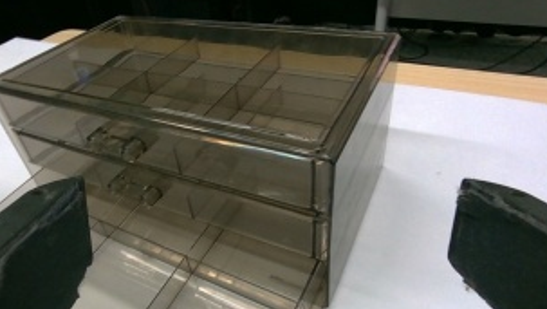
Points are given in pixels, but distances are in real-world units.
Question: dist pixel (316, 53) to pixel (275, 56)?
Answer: Around 29 millimeters

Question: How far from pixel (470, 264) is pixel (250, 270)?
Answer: Around 155 millimeters

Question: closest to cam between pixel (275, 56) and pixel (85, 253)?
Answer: Pixel (85, 253)

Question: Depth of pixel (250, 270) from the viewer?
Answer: Around 228 millimeters

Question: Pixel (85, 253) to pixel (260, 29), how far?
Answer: Around 228 millimeters

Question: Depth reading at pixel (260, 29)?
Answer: Around 276 millimeters

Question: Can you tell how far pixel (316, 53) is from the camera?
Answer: Around 267 millimeters

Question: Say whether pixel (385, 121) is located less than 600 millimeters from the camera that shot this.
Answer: Yes

